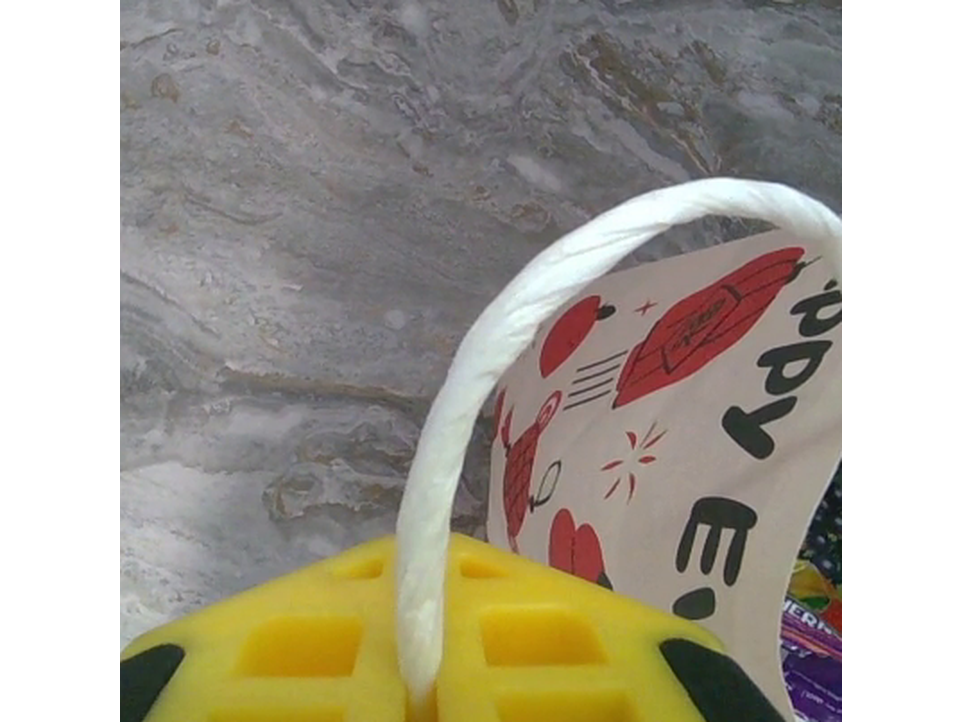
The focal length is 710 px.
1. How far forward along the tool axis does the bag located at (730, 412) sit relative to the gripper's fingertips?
3.8cm
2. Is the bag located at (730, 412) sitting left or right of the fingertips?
Right
